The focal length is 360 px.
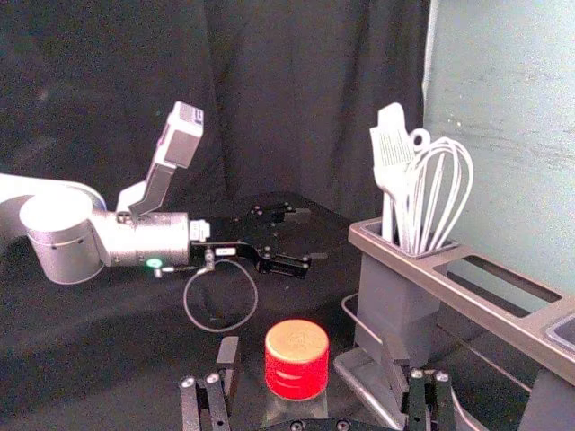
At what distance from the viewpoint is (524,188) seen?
713 millimetres

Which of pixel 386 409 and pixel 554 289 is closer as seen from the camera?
pixel 554 289

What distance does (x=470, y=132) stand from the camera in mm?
784

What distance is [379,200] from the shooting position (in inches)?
36.76

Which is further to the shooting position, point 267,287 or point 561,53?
point 561,53

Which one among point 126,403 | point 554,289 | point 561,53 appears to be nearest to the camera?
point 554,289

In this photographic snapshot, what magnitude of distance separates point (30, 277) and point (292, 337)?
1.734 feet

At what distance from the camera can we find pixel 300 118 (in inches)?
32.92

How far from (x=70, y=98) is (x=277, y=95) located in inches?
16.11

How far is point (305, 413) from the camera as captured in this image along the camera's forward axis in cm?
15.6

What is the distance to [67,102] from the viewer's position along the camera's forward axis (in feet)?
2.137

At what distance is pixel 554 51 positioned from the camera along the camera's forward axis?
62.3cm

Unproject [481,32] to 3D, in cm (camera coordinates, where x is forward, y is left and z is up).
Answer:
(72.1, -39.9, 37.8)

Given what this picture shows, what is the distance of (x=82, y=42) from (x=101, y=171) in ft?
0.781

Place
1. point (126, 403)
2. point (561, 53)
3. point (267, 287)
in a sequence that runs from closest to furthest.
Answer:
point (126, 403)
point (267, 287)
point (561, 53)

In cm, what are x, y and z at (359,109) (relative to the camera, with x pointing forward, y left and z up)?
(85.5, -17.6, 25.8)

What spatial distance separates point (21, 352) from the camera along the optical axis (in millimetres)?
384

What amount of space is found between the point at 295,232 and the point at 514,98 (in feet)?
1.668

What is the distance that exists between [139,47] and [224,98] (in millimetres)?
184

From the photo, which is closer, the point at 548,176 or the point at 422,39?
the point at 548,176

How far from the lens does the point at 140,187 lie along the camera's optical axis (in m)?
0.328

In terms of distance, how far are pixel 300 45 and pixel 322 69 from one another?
0.072 m

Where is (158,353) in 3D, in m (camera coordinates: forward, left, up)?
(0.383, 0.140, -0.149)
